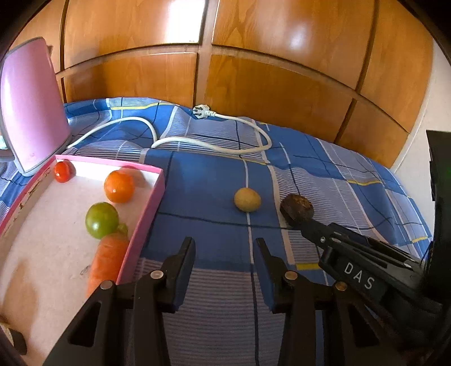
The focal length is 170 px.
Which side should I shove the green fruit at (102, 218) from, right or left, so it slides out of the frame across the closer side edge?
right

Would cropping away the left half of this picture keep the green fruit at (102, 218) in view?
no

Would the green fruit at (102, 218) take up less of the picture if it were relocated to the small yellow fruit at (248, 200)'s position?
yes

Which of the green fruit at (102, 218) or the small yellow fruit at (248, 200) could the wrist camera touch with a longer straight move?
the small yellow fruit

